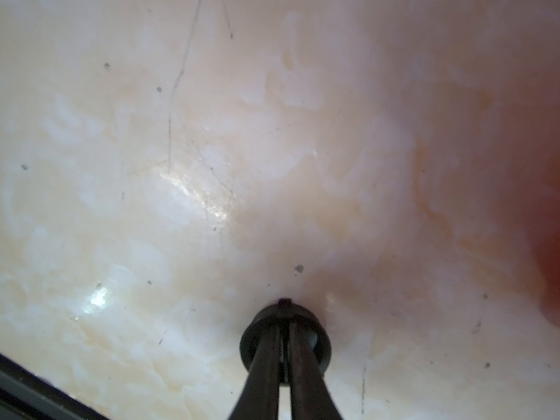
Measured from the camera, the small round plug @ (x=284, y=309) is 93 mm away.
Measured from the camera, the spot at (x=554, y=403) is 101 mm away.
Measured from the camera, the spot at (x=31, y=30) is 74 mm away.
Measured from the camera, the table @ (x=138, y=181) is 85 mm away.
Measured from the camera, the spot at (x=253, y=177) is 83 mm away.
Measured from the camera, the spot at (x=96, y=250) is 94 mm away.
